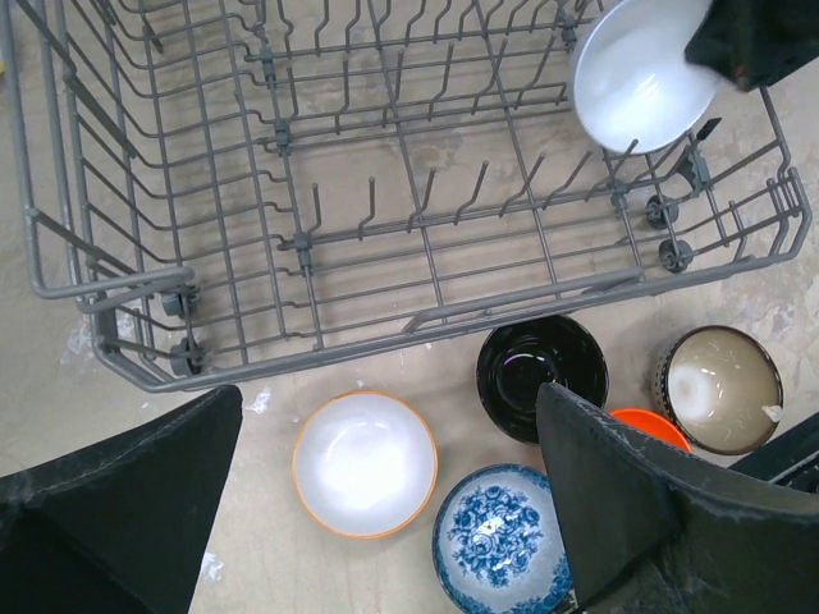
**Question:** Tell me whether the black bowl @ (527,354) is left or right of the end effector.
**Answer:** Right

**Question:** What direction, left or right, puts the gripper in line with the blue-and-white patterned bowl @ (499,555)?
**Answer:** Right

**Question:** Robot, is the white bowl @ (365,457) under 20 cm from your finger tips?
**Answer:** No

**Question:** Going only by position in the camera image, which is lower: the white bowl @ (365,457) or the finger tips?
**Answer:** The white bowl @ (365,457)

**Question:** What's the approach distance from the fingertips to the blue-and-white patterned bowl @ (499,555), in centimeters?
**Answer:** 4.9 cm

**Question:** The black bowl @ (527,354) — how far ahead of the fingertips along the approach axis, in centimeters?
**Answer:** 19.5 cm

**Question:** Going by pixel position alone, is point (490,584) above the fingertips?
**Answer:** No

